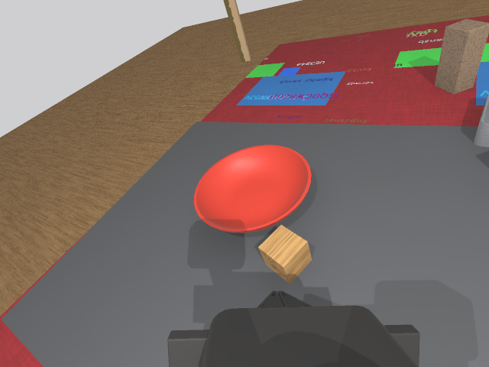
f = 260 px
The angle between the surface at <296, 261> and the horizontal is 90°.
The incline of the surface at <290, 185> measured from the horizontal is 28°.
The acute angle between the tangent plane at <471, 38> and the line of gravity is 1°.
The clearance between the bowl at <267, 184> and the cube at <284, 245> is 0.5 centimetres.
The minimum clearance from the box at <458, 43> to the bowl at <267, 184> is 22.8 centimetres.
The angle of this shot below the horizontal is 40°.
